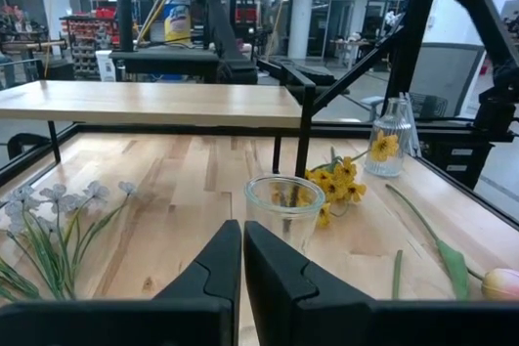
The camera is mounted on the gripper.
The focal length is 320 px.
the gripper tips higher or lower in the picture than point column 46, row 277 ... higher
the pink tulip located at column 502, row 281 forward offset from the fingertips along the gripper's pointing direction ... 15.3 cm
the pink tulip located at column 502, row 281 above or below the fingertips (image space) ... below
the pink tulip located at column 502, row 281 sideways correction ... 26.6 cm right
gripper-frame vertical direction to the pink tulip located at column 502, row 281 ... down
